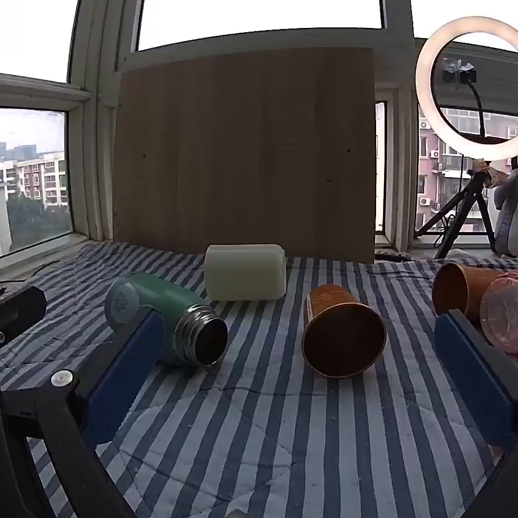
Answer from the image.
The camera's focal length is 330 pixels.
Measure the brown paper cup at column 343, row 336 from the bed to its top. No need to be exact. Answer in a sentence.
I'd say 0.07 metres.
